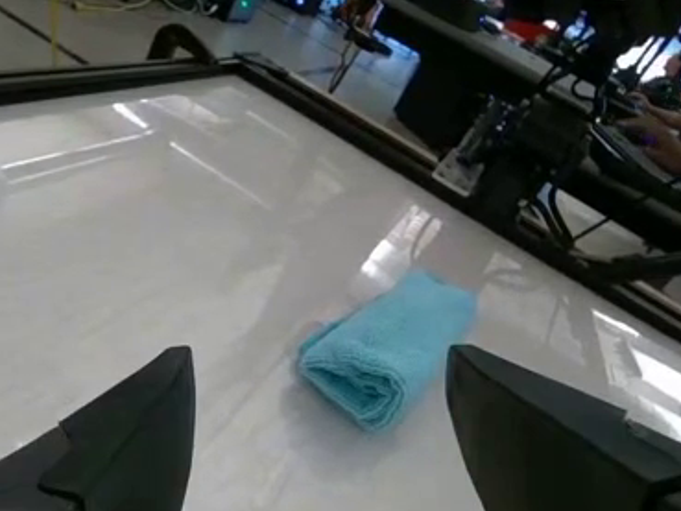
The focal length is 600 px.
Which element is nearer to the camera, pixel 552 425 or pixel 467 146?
pixel 552 425

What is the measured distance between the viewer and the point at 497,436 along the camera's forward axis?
0.090 meters

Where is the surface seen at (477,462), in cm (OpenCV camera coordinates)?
(2.1, 3.3, 9.7)

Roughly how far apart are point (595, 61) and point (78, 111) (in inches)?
18.79

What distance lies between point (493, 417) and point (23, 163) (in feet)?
1.202

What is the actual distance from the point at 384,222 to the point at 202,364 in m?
0.317

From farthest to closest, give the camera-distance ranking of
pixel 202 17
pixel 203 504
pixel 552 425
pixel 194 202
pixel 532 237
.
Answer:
pixel 202 17 > pixel 532 237 > pixel 194 202 > pixel 203 504 > pixel 552 425

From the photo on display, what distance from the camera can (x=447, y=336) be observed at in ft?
1.212

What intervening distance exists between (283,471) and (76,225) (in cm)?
18.9

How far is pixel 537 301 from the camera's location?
60.7cm

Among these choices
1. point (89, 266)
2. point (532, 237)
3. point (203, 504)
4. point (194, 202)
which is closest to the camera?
point (203, 504)

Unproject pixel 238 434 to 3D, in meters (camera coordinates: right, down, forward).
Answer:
(-0.047, 0.083, 0.271)

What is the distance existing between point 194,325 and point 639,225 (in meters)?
1.017

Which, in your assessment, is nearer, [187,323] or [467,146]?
[187,323]

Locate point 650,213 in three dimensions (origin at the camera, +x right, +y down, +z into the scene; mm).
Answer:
(535, -73, 1117)

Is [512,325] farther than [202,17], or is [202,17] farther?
[202,17]

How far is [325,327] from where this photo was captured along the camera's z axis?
378 millimetres

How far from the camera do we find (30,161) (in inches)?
14.59

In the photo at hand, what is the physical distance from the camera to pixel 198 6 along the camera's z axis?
3.677 meters

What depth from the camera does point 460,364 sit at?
0.104 metres

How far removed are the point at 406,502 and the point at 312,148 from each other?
45.2cm

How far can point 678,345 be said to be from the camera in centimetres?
69.9

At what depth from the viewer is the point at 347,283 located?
445 millimetres
